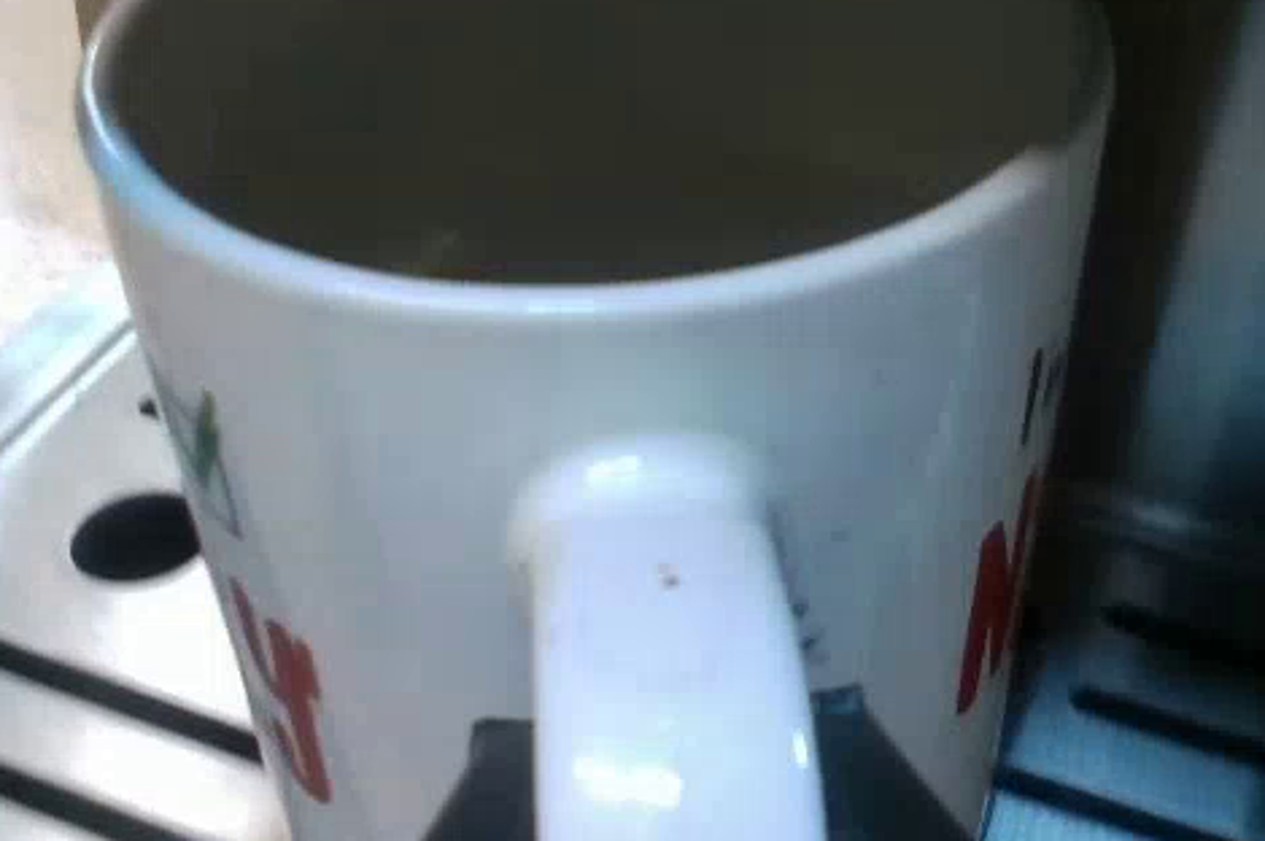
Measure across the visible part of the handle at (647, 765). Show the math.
True size ≈ 1.6 cm
Endpoints: (535, 774), (814, 752)
Apparent size = √((814 - 535)² + (774 - 752)²) = 280 px
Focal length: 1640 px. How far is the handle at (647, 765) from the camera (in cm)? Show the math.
Depth = focal length · true size / apparent size = 1640 · 1.6 / 280 = 9.4 cm
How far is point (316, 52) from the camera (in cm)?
15.9
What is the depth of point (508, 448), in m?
0.114
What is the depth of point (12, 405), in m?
0.248
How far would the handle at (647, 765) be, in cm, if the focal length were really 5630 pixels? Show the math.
Depth = focal length · true size / apparent size = 5630 · 1.6 / 280 = 32.2 cm
